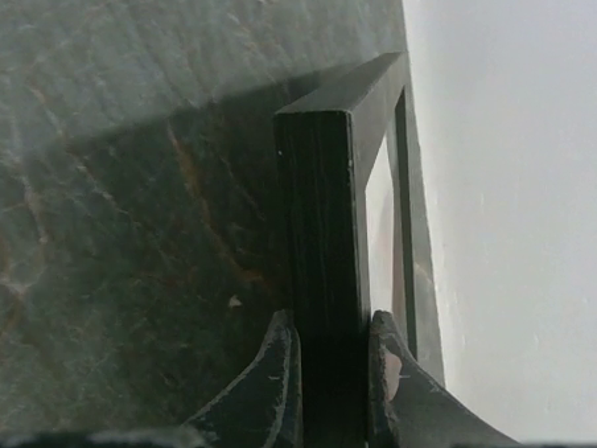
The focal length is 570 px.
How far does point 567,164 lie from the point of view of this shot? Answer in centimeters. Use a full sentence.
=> In camera coordinates, point 567,164 has a depth of 53.7 cm.
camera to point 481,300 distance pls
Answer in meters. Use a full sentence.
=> Point 481,300 has a depth from the camera of 0.621 m.
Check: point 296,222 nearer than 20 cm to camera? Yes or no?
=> yes
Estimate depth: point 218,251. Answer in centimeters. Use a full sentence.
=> Looking through the camera, point 218,251 is about 31.0 cm away.
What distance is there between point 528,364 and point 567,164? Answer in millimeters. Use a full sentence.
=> Point 528,364 and point 567,164 sit about 232 mm from each other.
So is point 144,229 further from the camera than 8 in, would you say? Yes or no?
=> yes
